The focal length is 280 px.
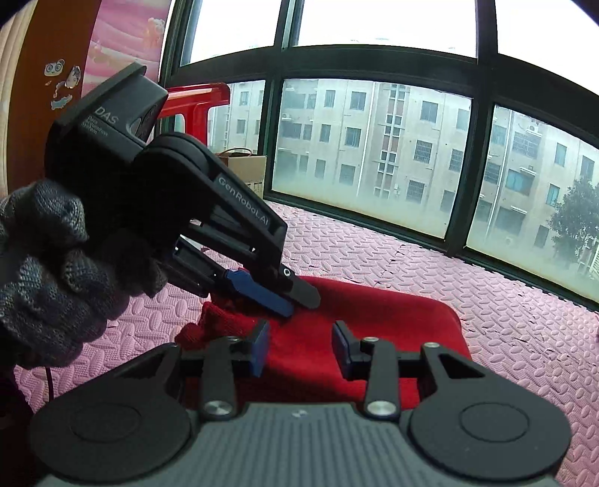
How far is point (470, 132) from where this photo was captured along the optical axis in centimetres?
52.1

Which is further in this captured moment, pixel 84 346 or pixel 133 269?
pixel 84 346

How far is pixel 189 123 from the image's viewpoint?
697 mm

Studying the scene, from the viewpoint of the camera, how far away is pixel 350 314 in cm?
21.9

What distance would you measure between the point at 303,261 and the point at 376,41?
665mm

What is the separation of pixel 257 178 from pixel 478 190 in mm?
620

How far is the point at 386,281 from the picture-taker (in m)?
0.438

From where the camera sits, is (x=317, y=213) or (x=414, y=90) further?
(x=317, y=213)

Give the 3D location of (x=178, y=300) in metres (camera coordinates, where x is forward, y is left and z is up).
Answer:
(0.314, 0.147, -0.050)

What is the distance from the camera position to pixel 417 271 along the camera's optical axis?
481 mm

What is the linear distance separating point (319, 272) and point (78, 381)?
364 mm

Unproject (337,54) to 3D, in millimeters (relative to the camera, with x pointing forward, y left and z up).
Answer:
(614, -105, 566)

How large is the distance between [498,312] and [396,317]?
0.296 meters

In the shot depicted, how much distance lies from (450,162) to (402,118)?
166 millimetres

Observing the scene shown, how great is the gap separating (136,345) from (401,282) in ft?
1.279

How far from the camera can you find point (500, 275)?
0.526 m

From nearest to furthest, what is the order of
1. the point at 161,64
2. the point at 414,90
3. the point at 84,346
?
the point at 84,346 → the point at 414,90 → the point at 161,64

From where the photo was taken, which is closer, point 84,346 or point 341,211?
point 84,346

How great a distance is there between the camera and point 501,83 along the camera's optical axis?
41.3cm

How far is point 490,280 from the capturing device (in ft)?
1.609

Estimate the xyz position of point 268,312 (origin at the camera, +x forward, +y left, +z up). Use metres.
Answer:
(0.208, 0.023, -0.040)

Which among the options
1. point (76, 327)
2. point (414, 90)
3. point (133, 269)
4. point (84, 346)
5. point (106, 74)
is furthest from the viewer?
point (106, 74)

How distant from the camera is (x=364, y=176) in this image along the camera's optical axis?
28.82 inches
